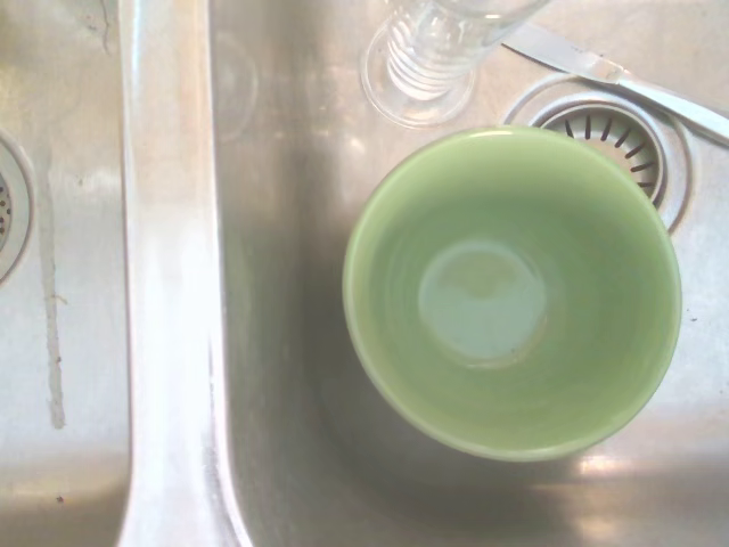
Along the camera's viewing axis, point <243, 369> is 21.6 cm out.
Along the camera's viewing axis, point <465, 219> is 35.4 cm out.
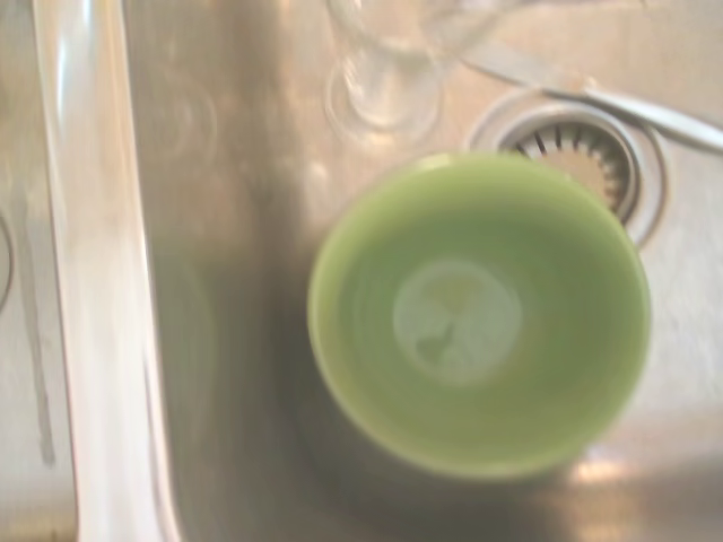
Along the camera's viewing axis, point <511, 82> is 38.0 cm out.
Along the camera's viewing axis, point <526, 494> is 36.8 cm out.
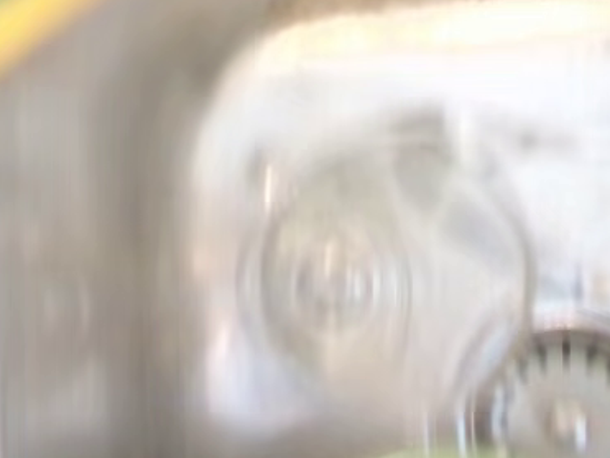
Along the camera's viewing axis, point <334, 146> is 39.8 cm out.
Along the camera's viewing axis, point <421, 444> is 39.6 cm out.
